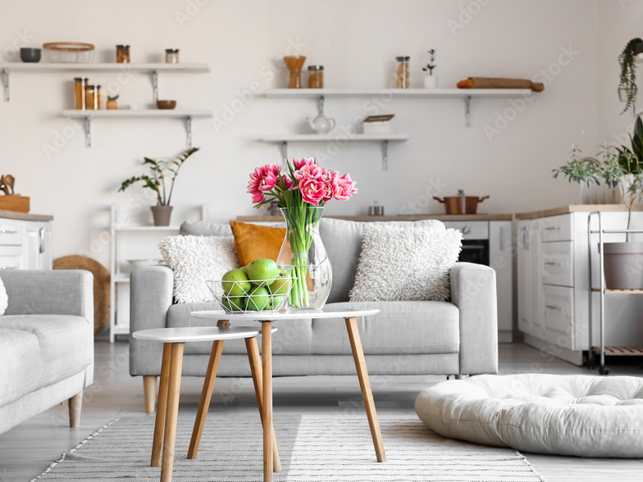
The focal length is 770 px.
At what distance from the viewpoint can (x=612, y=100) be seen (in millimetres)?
5571

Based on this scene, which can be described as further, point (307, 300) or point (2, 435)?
point (2, 435)

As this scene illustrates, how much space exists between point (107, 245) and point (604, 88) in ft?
12.8

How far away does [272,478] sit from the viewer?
6.98ft

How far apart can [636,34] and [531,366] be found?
7.78 ft

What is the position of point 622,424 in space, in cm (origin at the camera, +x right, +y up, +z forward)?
(89, -54, 230)

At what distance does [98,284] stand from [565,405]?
4.14 metres

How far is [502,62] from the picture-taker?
5.92 metres

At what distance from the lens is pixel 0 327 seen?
90.8 inches

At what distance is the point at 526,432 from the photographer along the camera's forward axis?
2360mm

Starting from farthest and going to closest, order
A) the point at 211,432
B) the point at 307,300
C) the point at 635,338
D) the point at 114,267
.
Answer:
the point at 114,267, the point at 635,338, the point at 211,432, the point at 307,300

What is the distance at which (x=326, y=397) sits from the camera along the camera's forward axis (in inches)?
136

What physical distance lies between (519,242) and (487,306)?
7.89 ft

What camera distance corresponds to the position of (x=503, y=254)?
546cm

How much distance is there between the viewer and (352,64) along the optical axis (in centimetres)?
590

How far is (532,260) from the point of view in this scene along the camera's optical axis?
5.13m

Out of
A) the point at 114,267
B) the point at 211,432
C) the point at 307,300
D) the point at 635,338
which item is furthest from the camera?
the point at 114,267

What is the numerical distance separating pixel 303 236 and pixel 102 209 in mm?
3897

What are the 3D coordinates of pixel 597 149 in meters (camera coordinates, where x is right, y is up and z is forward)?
(2.08, 0.69, 5.86)

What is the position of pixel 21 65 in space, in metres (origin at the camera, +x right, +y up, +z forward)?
(-2.22, 1.30, 5.68)

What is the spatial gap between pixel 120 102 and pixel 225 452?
4.03 meters

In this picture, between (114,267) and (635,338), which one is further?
(114,267)

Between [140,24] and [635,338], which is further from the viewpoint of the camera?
[140,24]
